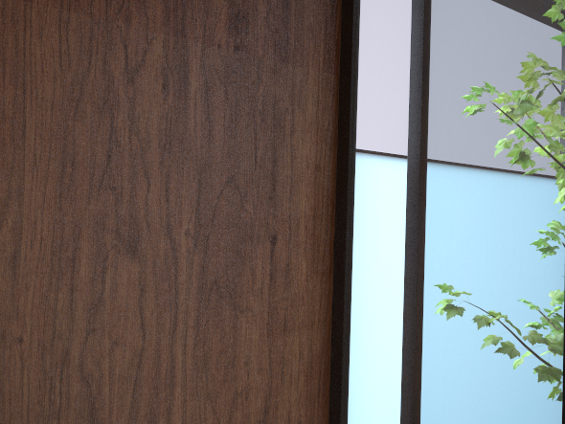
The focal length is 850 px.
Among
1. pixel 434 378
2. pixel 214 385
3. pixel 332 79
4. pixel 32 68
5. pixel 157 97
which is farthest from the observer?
pixel 332 79

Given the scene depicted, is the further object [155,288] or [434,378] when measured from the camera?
[434,378]

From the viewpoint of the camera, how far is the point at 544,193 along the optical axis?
2237mm

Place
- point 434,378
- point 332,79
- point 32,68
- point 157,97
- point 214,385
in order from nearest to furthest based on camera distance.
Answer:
1. point 32,68
2. point 157,97
3. point 214,385
4. point 434,378
5. point 332,79

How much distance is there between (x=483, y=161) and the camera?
2351 mm

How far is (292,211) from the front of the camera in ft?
8.18

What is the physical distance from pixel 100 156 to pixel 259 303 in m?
0.69

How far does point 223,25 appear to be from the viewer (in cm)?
226

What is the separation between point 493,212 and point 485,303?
247 millimetres

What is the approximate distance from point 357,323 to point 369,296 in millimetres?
93

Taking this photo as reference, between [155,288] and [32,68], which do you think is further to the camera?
[155,288]

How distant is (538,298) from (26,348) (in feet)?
4.22

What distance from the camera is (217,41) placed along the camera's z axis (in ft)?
7.35

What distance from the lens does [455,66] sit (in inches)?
94.9

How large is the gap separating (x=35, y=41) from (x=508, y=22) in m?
1.26

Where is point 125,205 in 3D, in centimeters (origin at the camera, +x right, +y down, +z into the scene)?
(-37, -2, 202)

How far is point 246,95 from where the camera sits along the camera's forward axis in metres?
2.33

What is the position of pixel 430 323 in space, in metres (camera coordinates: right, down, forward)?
(0.42, 0.31, 2.45)

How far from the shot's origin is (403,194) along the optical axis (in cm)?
251

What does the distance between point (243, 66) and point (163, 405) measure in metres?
0.92

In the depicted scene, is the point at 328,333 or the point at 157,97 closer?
the point at 157,97

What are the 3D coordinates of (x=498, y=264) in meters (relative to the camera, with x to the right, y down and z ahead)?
(0.58, 0.14, 2.32)

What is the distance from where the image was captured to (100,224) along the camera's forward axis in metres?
1.96
